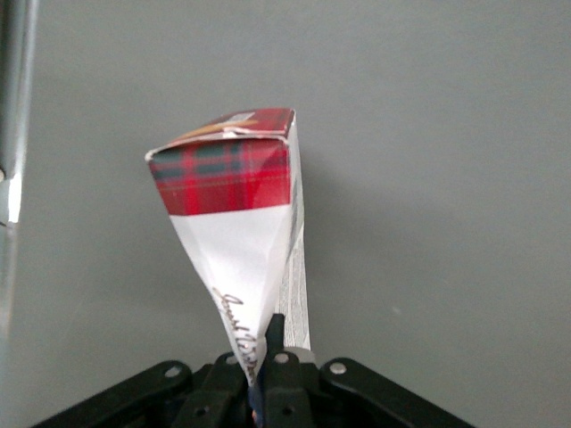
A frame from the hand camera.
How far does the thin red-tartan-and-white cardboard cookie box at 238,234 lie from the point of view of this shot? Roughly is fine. 10cm.
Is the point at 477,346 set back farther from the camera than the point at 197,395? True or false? True.
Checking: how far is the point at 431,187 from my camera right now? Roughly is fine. 31cm.
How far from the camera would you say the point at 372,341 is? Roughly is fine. 37cm.
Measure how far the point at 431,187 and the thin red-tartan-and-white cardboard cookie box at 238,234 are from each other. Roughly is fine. 25cm.
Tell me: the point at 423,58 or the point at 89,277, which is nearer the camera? The point at 423,58.
